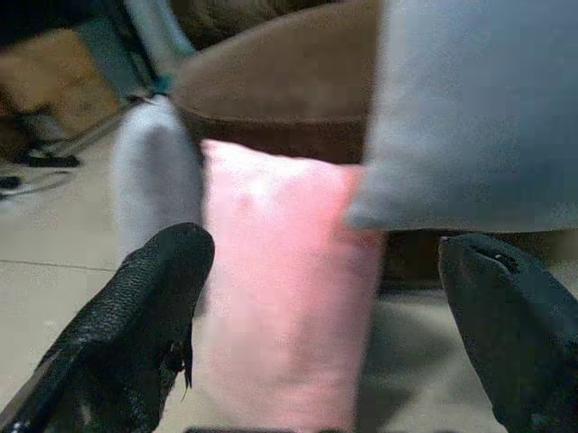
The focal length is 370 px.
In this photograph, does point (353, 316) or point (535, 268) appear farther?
point (353, 316)

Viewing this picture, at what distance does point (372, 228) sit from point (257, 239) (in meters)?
0.144

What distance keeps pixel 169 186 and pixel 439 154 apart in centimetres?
42.5

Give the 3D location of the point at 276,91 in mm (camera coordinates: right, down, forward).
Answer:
(-19, -150, 440)

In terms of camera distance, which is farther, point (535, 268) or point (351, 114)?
point (351, 114)

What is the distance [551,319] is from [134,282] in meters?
0.075

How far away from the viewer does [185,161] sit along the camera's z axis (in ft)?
1.849

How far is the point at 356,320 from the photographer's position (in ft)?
1.223

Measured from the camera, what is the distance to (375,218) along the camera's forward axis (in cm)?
29.9

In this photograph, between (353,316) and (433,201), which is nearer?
(433,201)

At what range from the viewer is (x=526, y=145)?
21.9 centimetres

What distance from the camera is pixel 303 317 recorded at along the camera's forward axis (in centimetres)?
37.6

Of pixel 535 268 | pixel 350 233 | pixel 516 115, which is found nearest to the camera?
pixel 535 268

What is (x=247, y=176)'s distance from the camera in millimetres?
429

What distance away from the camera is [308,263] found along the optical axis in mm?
369

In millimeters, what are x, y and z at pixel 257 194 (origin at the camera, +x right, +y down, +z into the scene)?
(-39, -24, 411)

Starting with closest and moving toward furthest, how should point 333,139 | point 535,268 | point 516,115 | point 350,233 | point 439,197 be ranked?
point 535,268, point 516,115, point 439,197, point 350,233, point 333,139

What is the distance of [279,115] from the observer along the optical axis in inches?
17.29

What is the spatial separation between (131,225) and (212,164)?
21.6cm

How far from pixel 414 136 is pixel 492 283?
0.189 m

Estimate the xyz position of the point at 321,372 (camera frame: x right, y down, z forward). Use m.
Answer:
(0.030, 0.164, 0.384)

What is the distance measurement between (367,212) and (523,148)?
4.68 inches

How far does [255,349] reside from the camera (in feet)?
1.351
